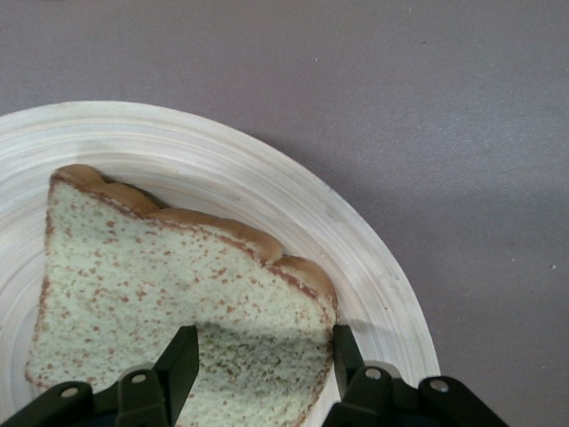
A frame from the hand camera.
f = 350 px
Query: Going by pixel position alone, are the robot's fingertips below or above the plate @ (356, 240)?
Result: In the photo, the robot's fingertips are below the plate @ (356, 240).
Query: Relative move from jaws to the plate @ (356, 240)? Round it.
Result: Go 4 cm to the right, 5 cm up and 2 cm back.
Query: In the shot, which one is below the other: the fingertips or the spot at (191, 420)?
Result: In the shot, the spot at (191, 420) is below the fingertips.
